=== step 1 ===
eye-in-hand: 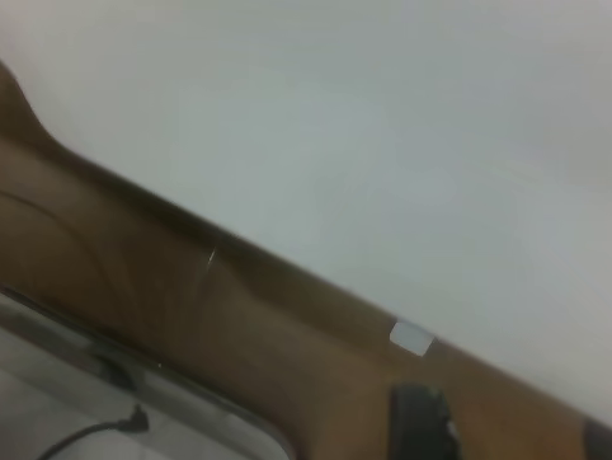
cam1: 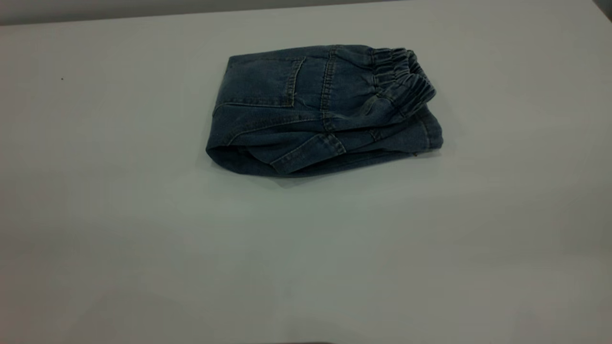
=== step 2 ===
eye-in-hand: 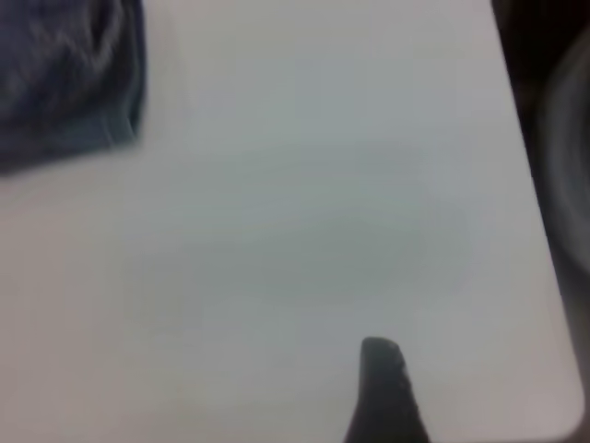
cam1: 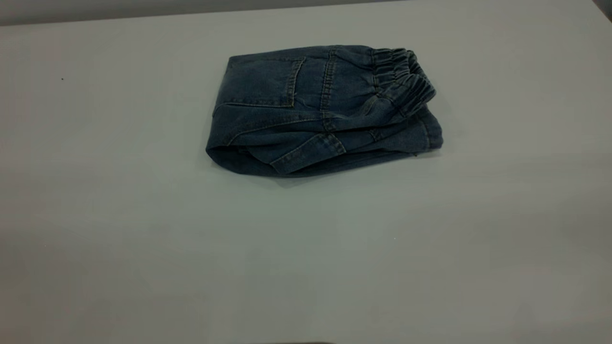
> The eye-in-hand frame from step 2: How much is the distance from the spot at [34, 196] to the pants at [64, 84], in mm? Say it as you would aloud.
ninety-one millimetres
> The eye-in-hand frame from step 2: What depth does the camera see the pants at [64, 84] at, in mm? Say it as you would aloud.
four hundred forty-seven millimetres
